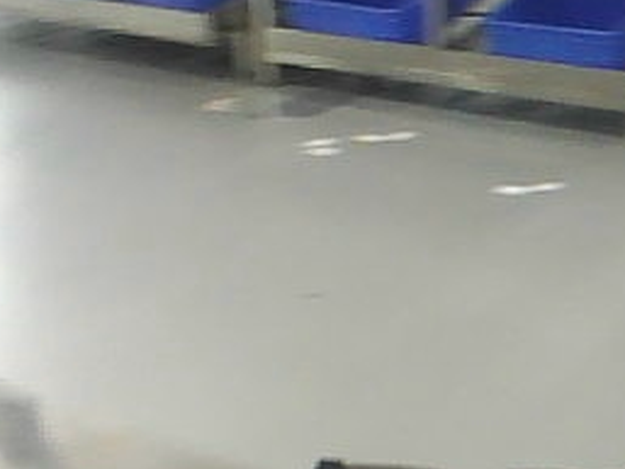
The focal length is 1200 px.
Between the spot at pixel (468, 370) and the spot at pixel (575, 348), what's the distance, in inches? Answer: 7.4 inches
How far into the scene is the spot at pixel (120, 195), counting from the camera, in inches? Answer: 113.6 inches
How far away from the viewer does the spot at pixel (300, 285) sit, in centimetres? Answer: 233.5 centimetres
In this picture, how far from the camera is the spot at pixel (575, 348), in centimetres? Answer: 199.4 centimetres
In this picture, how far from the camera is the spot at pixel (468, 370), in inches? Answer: 77.6 inches
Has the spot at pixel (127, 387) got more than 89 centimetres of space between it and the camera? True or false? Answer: True
